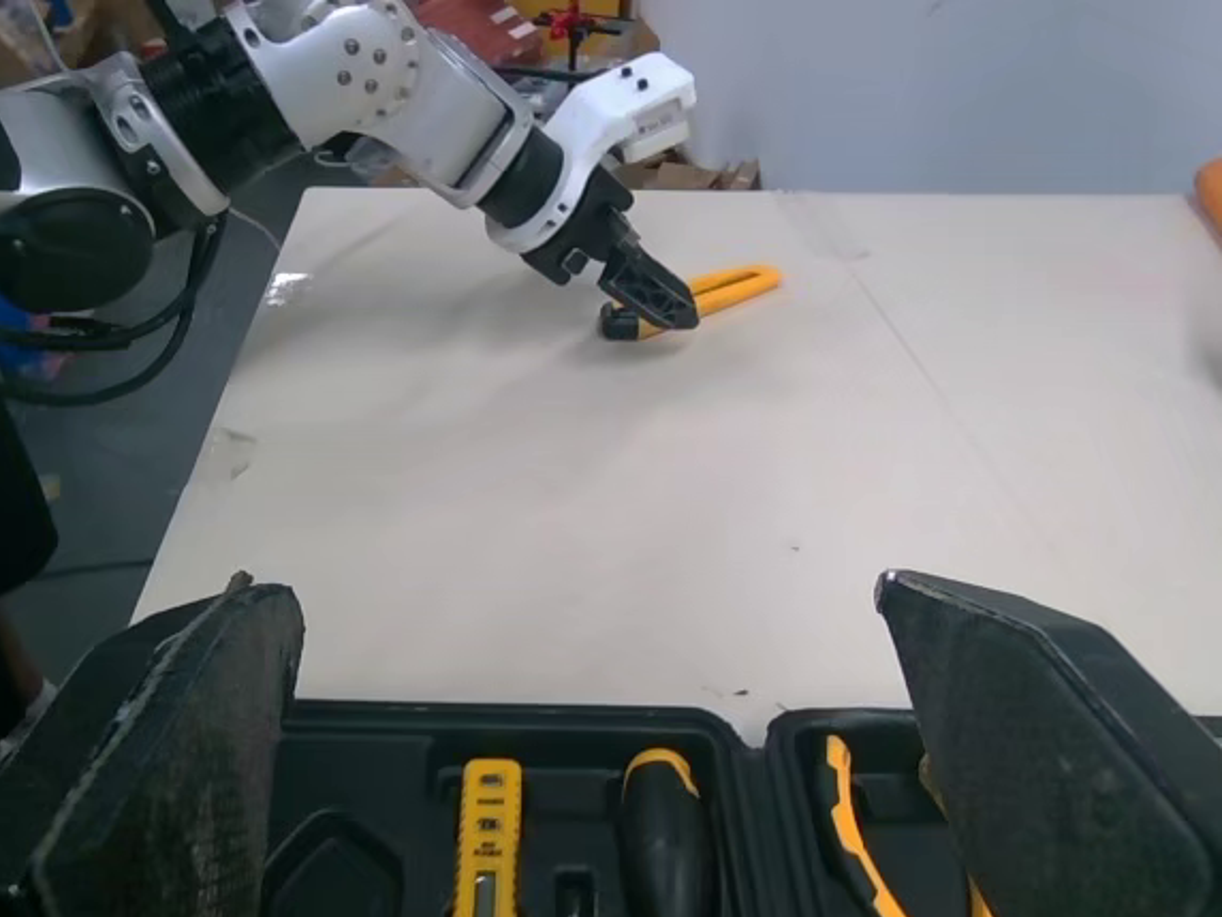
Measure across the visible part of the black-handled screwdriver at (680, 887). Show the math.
Physical span ~ 2.4 cm
Edges: (627, 892), (714, 884)
Apparent span = sqrt((714 - 627)**2 + (892 - 884)**2) = 87 px
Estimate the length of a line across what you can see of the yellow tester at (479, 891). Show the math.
Physical span ~ 1.5 cm
Edges: (457, 891), (516, 893)
Apparent span = sqrt((516 - 457)**2 + (893 - 891)**2) = 59 px
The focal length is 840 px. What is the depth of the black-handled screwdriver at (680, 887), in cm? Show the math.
Depth = focal length * physical span / apparent span = 840 * 2.4 / 87 = 23.2 cm
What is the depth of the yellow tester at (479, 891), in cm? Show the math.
Depth = focal length * physical span / apparent span = 840 * 1.5 / 59 = 21.4 cm
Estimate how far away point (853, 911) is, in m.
0.226
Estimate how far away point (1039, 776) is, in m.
0.070
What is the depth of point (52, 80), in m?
0.329
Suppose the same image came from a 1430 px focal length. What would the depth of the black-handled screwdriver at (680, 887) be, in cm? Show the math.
Depth = focal length * physical span / apparent span = 1430 * 2.4 / 87 = 39.4 cm
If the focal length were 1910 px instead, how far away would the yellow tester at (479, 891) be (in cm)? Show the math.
Depth = focal length * physical span / apparent span = 1910 * 1.5 / 59 = 48.6 cm
